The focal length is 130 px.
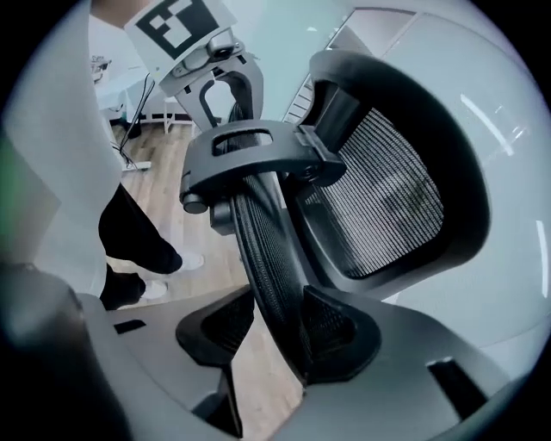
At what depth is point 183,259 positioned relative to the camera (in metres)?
0.691

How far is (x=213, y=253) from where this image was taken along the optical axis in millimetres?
801

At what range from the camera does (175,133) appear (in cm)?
107.2

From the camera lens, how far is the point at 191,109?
0.115 meters

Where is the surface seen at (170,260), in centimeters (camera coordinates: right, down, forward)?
(-55.0, 21.9, 55.4)

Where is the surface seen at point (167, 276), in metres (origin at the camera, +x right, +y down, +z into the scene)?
(-0.654, 0.346, 0.611)

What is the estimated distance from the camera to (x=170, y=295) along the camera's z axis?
572mm

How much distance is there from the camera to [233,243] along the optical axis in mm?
891

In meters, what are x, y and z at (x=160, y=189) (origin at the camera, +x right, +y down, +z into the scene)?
(-0.888, -0.221, 0.793)

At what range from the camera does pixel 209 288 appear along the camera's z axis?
0.695 metres

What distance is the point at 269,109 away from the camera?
4.868ft

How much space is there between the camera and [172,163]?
928 millimetres

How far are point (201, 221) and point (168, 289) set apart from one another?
494 millimetres
